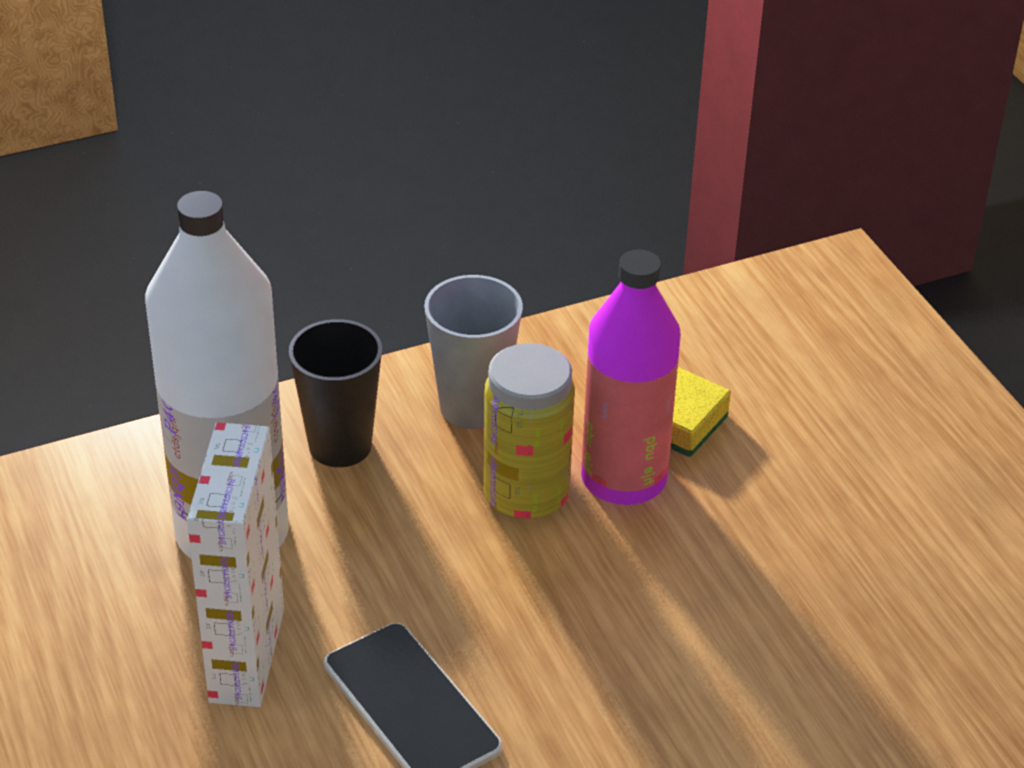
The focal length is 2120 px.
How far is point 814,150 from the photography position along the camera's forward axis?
3.079 metres

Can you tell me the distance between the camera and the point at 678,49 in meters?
3.868

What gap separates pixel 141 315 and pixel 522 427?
179.9 cm

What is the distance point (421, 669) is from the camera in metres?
1.527

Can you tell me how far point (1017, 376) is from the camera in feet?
10.532

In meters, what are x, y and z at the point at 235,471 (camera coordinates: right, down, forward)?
(-0.185, 0.059, 1.419)

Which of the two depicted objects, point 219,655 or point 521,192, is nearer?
point 219,655

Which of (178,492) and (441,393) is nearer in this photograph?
(178,492)

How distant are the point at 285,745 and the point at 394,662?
0.102 m

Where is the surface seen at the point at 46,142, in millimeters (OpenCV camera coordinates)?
(-789, -409, 3598)

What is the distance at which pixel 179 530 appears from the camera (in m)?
1.607

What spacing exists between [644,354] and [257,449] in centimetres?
30.7

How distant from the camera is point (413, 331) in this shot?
326.3 centimetres

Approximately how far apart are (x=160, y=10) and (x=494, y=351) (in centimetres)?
244.9

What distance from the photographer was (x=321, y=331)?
1.670 meters

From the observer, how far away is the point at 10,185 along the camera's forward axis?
11.559ft

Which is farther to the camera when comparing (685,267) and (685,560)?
(685,267)
